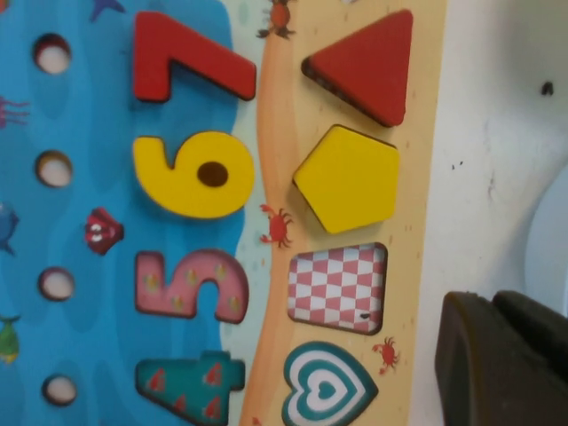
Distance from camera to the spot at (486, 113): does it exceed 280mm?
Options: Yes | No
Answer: No
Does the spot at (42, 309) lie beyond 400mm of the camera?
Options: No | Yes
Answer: No
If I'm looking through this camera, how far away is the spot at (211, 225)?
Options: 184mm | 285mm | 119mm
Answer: 184mm
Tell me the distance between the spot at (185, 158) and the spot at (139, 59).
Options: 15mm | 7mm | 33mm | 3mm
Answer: 33mm
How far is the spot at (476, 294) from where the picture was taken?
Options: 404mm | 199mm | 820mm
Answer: 199mm
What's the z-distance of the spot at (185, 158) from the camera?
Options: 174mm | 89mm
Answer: 174mm
